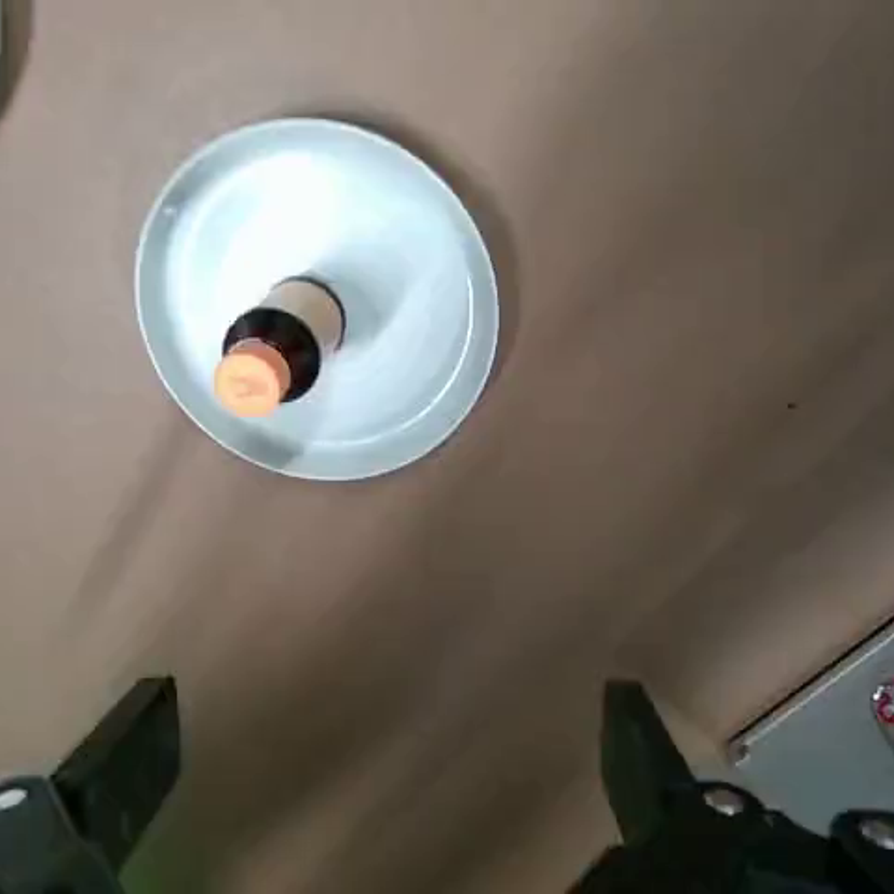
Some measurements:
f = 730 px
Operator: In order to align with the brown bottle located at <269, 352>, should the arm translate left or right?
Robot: left
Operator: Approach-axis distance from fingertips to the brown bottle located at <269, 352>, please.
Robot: 5.8 in
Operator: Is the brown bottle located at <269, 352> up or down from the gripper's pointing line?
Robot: up
